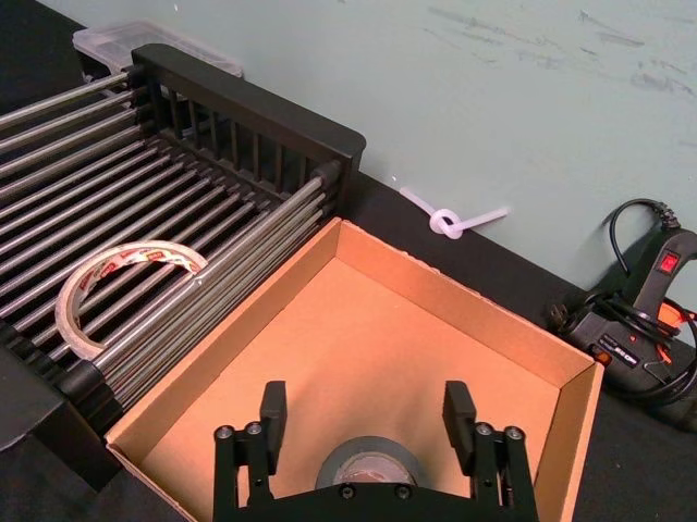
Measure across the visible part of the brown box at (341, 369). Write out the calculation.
True span ≈ 24.4 cm
Edges: (175, 369), (602, 371)
Span in pixels = √((602 − 175)² + (371 − 369)²) = 427 px
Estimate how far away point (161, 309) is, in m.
0.20
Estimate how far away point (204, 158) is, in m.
0.38
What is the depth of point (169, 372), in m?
0.22
